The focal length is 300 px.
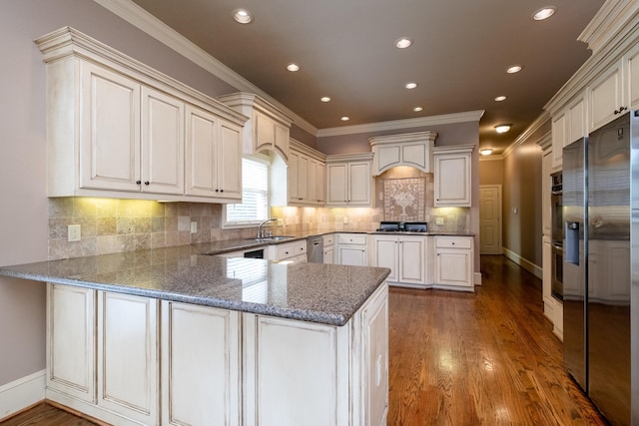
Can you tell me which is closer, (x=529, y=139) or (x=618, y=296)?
(x=618, y=296)

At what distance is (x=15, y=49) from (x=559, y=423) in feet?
13.1

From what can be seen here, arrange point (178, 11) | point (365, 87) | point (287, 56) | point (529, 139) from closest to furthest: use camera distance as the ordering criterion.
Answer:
point (178, 11), point (287, 56), point (365, 87), point (529, 139)

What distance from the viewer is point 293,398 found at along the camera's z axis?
1.23 metres

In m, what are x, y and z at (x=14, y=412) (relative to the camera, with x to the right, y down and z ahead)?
(-1.85, 1.21, 1.81)

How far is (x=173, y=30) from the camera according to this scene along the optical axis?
2.79 meters

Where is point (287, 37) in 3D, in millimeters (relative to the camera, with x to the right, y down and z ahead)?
(-318, -1721, 2922)

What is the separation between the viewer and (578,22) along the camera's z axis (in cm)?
270

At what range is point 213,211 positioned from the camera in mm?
3338

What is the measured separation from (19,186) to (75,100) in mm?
634

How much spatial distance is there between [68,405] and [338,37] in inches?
140

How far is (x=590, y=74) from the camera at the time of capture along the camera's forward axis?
2.37m

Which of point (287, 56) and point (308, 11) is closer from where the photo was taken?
point (308, 11)

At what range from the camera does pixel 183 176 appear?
2.53 meters

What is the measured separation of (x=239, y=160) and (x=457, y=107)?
3.69m

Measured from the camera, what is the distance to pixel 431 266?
485cm

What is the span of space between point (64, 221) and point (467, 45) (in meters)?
3.86

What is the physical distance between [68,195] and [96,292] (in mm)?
665

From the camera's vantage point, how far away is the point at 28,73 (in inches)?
73.6

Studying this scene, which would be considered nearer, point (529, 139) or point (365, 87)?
point (365, 87)

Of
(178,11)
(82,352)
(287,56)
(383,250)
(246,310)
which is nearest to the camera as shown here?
(246,310)

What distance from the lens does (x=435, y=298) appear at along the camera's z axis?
4352mm

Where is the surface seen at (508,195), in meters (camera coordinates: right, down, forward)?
(5.10, -0.48, 8.04)
